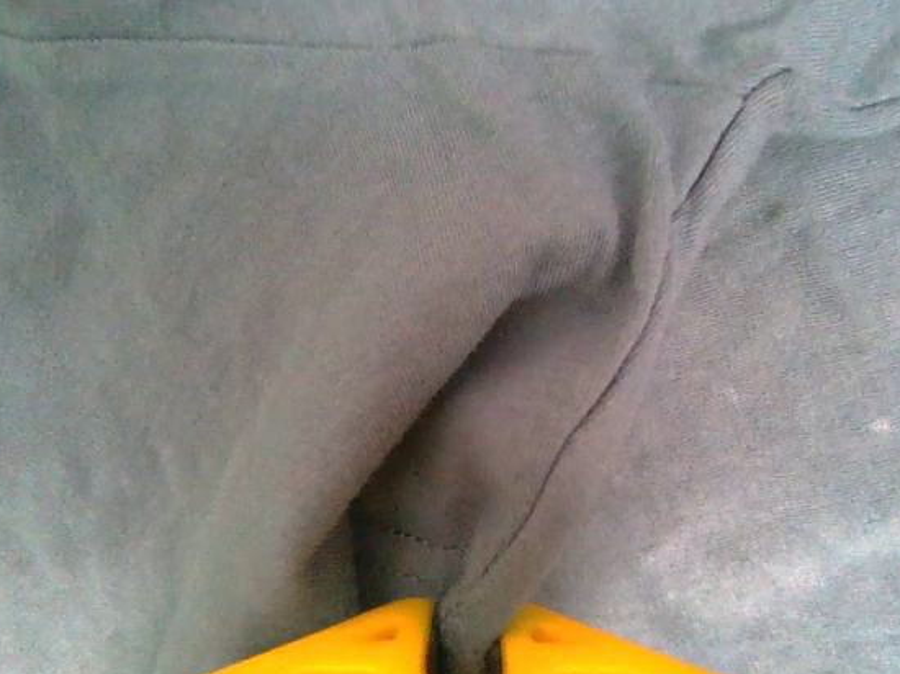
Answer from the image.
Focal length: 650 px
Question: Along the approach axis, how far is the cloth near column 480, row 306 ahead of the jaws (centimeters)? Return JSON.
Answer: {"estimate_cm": 1.8}

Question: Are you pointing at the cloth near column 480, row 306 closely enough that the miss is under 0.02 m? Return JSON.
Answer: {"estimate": false}

